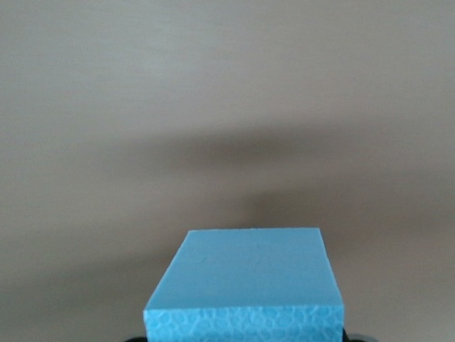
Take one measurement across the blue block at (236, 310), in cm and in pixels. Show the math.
Real span ≈ 5.8 cm
Endpoints: (144, 310), (343, 310)
Apparent span = 343 - 144 = 199 px
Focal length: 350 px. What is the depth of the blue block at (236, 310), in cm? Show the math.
Distance from the camera = focal length * real span / apparent span = 350 * 5.8 / 199 = 10.2 cm
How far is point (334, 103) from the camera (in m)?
0.28
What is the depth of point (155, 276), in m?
0.29
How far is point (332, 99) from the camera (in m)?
0.28
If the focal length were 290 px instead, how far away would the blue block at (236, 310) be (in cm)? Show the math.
Distance from the camera = focal length * real span / apparent span = 290 * 5.8 / 199 = 8.5 cm
